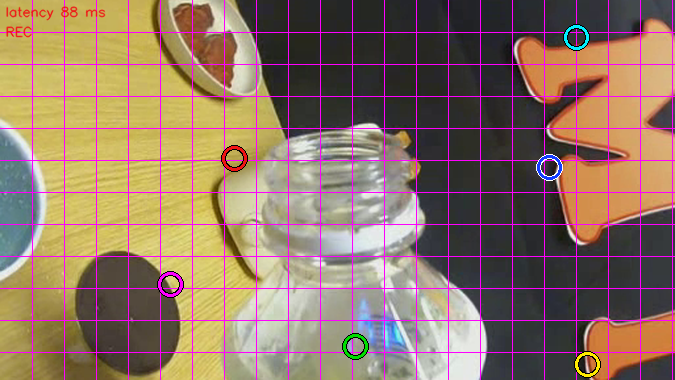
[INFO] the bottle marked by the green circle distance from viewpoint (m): 0.076
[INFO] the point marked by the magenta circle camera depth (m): 0.338
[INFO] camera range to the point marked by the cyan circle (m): 0.527
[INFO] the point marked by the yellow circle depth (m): 0.568
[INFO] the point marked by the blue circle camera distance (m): 0.559
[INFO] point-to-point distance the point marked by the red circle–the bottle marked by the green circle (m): 0.472
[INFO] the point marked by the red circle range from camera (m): 0.522
